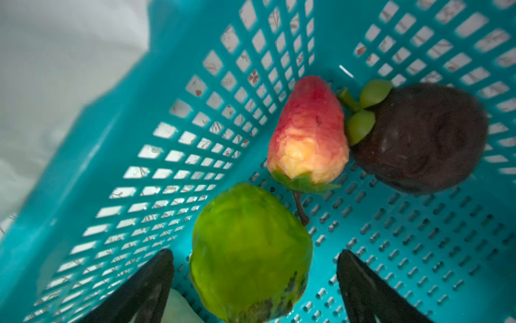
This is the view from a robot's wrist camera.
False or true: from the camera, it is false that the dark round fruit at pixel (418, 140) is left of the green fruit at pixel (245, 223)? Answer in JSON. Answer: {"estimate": "true"}
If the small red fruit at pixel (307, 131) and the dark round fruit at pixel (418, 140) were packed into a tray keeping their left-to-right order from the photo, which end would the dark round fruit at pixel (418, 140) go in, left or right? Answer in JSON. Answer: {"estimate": "right"}
